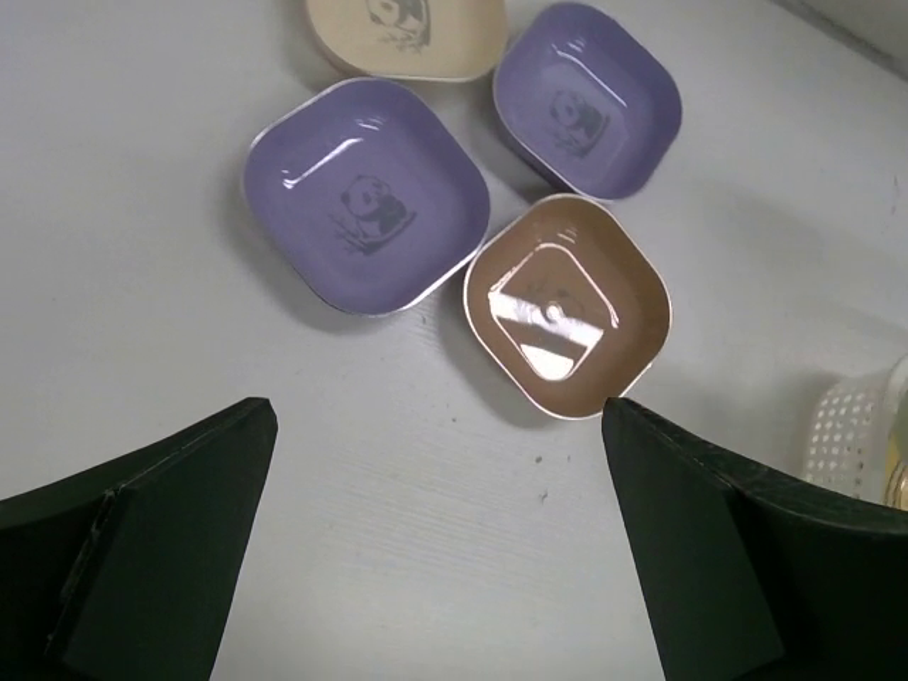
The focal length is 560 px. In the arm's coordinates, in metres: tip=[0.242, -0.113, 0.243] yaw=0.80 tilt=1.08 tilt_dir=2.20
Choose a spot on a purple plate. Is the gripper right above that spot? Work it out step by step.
Purple plate: at (373, 202)
Where the gripper would land: (346, 430)
Error right in the image ≈ 0.014 m
Error up in the image ≈ 0.160 m
Image right, in the arm's axes = (cos(yaw), sin(yaw)) = (cos(0.80), sin(0.80)) = (0.697, 0.717)
Image up, in the arm's axes = (-sin(yaw), cos(yaw)) = (-0.717, 0.697)
Move = error right * image right + error up * image up = 0.014 * (0.697, 0.717) + 0.160 * (-0.717, 0.697) = (-0.105, 0.122) m
Target = tip + move = (0.242, -0.113) + (-0.105, 0.122) = (0.137, 0.009) m
Length of the move = sqrt((-0.105)^2 + 0.122^2) = 0.161 m
Lined up (within 0.02 m)? 0.161 >= 0.02, so no
